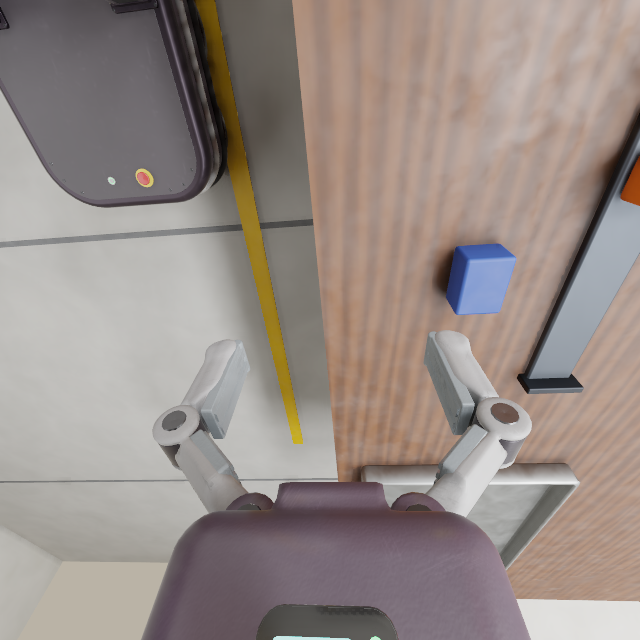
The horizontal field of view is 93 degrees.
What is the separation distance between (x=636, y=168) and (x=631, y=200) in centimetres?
2.7

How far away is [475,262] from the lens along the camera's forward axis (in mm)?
306

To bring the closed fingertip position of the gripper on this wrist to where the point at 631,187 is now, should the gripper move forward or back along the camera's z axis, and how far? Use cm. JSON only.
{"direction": "forward", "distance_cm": 15.7}

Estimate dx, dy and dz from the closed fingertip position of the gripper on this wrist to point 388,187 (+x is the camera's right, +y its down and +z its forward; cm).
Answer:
(6.4, -14.5, 18.5)

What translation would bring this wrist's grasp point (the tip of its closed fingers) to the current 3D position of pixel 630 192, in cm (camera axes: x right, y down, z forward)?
(28.0, -12.9, 15.8)

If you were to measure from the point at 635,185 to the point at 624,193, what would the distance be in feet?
0.04

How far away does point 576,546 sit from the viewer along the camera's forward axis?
826 mm

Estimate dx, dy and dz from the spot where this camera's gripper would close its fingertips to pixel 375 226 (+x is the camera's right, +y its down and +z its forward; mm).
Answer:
(55, -113, 209)

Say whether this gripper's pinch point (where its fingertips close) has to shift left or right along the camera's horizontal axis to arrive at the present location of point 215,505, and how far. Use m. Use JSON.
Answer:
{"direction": "left", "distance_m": 0.030}

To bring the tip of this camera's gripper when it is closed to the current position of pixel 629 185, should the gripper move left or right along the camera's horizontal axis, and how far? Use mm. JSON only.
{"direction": "right", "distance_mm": 280}

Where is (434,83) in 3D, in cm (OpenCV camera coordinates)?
(9.7, -20.0, 25.5)

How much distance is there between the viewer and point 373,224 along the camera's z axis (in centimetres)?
32.7

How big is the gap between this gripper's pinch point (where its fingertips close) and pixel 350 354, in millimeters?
324

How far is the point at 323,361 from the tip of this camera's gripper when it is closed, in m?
1.51

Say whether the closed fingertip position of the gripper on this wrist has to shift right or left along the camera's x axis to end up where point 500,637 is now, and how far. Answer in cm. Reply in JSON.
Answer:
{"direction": "right", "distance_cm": 1.8}

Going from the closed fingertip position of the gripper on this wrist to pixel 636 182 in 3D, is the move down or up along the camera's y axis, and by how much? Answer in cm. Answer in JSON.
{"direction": "up", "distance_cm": 13.5}

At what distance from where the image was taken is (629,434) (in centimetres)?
52.8

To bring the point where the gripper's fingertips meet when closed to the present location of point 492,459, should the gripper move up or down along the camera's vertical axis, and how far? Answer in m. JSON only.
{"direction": "down", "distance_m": 0.023}

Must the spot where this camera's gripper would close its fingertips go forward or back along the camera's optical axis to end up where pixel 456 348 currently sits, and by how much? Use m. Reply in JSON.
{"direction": "back", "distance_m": 0.018}
